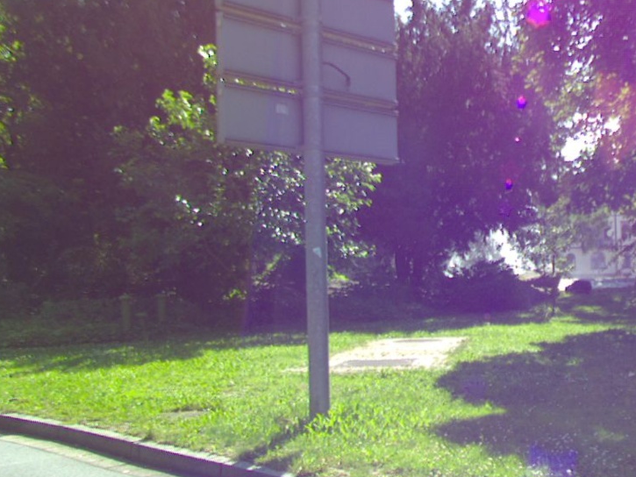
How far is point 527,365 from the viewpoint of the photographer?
1114 centimetres

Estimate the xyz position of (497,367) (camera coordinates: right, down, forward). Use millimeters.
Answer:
(2244, 1578, 10708)

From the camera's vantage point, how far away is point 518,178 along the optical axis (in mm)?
27007

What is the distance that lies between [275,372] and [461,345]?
4.36 metres

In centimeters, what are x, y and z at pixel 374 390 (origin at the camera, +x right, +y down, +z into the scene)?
(63, 164, 971)

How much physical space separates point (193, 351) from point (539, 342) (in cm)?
580

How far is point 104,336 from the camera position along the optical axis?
1817 cm

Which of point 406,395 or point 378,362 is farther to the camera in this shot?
point 378,362

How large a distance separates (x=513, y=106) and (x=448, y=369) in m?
18.1

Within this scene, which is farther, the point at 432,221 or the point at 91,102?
the point at 432,221

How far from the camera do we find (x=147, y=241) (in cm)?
1877

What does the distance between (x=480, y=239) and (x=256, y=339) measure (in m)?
10.5

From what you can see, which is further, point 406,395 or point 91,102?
point 91,102

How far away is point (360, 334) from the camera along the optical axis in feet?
61.8

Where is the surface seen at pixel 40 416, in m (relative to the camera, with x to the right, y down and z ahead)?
(-2.89, 1.86, 10.04)

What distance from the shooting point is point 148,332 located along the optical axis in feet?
61.2

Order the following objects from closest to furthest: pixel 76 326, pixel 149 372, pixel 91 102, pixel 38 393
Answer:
pixel 38 393 < pixel 149 372 < pixel 76 326 < pixel 91 102

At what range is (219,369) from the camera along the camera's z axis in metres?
12.6

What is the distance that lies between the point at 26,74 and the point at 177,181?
5714 millimetres

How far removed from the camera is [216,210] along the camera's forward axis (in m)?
21.6

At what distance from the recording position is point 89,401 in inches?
409

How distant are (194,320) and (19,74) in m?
7.09

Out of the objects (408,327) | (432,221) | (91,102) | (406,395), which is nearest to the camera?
(406,395)
